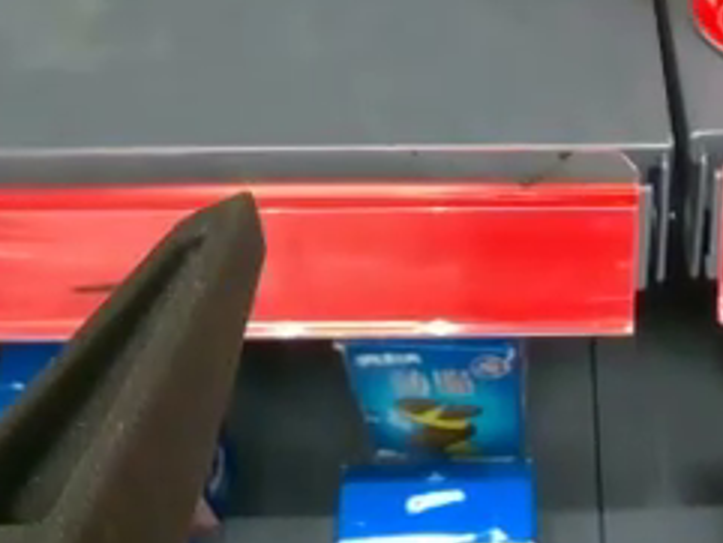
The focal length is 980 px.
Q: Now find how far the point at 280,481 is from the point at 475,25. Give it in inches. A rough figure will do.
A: 18 inches
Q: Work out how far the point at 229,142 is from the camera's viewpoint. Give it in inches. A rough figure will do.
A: 10 inches
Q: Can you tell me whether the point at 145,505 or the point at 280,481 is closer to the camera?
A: the point at 145,505
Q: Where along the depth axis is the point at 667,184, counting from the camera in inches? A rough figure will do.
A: 9 inches
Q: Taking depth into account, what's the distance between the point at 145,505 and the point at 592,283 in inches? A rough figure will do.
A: 7 inches
